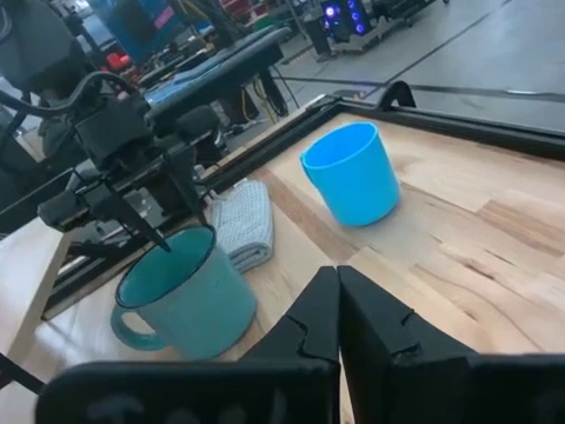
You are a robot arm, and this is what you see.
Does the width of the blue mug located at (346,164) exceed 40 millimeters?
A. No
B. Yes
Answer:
B
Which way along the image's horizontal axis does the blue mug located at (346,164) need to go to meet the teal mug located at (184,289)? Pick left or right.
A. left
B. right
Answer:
A
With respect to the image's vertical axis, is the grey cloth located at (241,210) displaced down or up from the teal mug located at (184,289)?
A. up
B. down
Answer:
A
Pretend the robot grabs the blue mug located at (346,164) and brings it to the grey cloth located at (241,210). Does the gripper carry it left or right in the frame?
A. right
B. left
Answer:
B
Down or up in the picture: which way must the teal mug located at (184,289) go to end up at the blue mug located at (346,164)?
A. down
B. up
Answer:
B
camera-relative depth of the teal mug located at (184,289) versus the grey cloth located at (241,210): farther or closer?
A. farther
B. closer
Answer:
B
